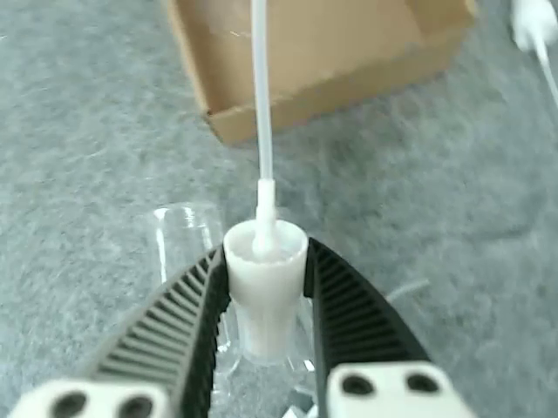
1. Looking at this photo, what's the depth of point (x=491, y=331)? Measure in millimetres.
231
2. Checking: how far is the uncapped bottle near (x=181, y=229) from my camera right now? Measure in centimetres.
25.8
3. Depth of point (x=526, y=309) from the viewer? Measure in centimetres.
23.2
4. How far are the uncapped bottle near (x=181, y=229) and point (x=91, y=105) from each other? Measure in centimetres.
11.7
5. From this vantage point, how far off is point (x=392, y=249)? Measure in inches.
9.7
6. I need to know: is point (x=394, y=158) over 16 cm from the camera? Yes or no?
yes
